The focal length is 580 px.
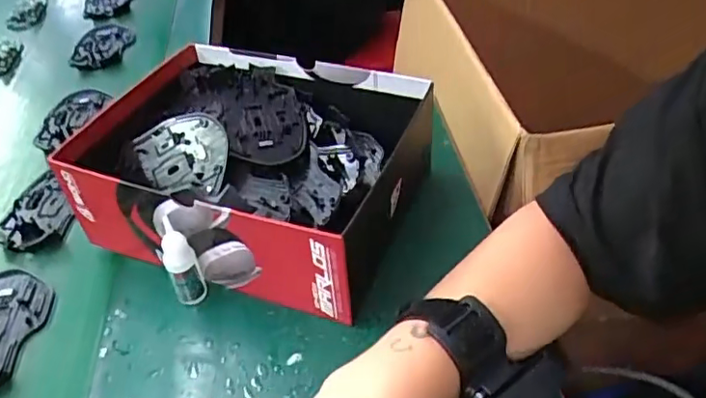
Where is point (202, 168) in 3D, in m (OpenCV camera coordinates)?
(-0.115, -0.023, 0.445)

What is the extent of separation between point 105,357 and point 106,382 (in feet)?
0.059

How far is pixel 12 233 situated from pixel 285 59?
28.0 centimetres

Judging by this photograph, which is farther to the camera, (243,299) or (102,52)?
(102,52)

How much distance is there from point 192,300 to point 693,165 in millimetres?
332

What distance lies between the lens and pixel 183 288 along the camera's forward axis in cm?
41.8

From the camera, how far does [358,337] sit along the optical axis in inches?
15.68

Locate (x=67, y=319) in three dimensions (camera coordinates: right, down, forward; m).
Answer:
(-0.213, 0.090, 0.436)

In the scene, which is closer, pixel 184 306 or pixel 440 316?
pixel 440 316

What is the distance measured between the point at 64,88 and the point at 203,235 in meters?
0.411

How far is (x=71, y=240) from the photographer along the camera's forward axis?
0.498 m

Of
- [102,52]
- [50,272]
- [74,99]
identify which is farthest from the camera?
[102,52]

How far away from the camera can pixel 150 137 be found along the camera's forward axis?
465 millimetres

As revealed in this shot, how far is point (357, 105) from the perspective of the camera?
50.7 cm

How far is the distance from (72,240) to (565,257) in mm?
395

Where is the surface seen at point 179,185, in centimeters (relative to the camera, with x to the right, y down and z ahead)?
(-13.4, -1.0, 45.4)

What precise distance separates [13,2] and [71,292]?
63.4 cm

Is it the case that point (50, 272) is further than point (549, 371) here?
Yes

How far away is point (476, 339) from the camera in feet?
1.048

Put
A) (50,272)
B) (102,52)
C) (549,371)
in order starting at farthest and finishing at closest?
(102,52) → (50,272) → (549,371)

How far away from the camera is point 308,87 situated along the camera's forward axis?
1.690 ft

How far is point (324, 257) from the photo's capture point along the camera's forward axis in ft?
1.202

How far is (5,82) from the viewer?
733 mm
